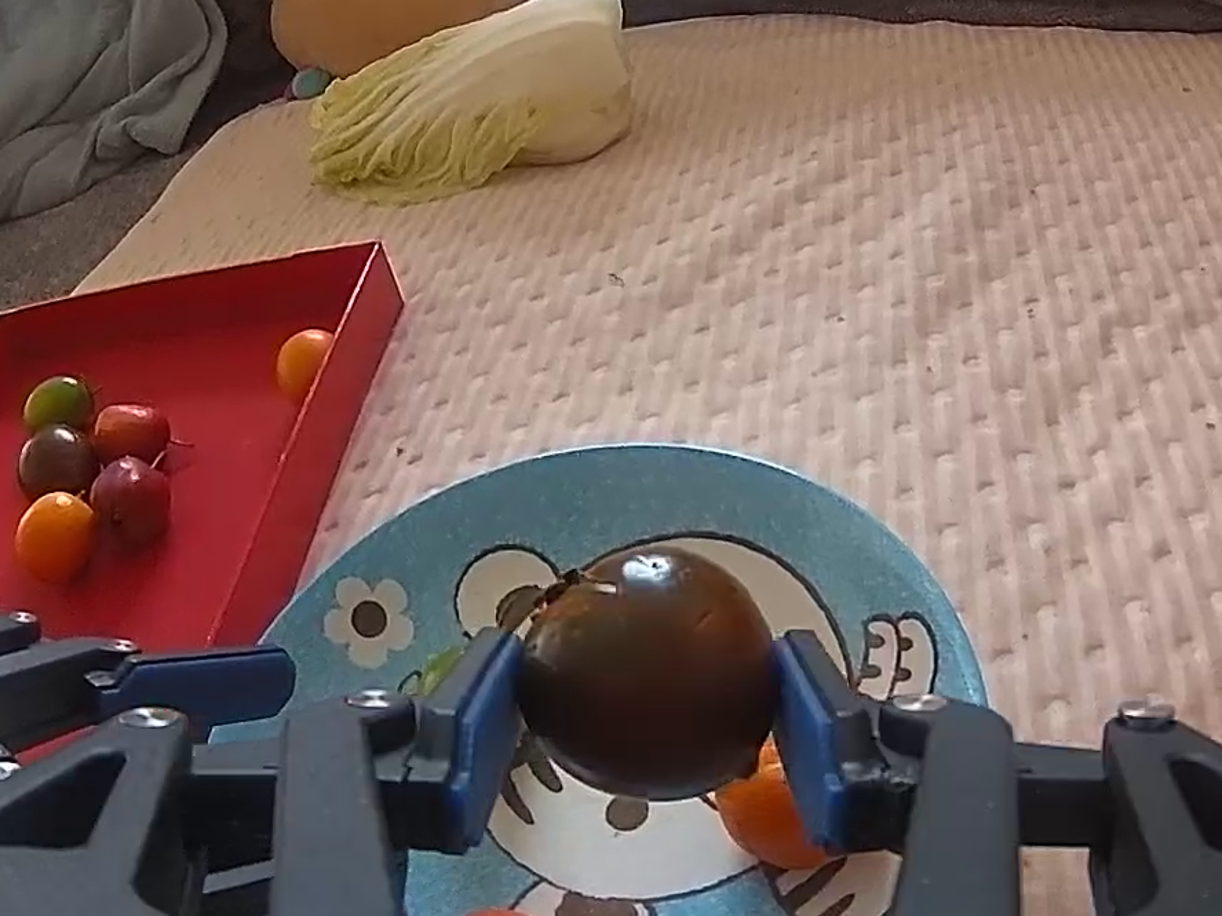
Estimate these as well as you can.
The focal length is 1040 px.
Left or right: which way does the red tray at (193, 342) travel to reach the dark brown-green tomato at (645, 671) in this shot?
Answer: right
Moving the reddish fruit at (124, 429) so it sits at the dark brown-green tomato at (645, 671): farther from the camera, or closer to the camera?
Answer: closer
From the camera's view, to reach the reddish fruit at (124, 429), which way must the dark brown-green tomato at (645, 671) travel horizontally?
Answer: left
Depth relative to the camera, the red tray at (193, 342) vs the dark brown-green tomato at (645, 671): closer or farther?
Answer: farther
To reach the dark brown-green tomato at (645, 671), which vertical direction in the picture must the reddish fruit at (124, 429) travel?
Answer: down
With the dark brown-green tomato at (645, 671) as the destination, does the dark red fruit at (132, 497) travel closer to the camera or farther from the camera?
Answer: closer
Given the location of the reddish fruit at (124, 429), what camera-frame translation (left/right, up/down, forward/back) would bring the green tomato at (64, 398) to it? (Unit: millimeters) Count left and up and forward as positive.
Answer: [-52, -13, -33]
